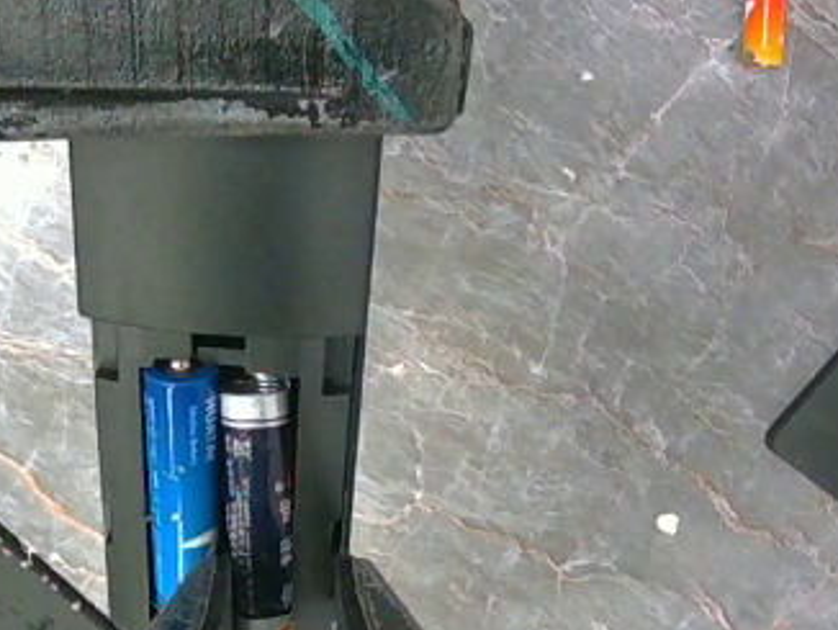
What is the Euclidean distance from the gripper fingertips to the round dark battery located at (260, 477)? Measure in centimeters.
1.8 cm
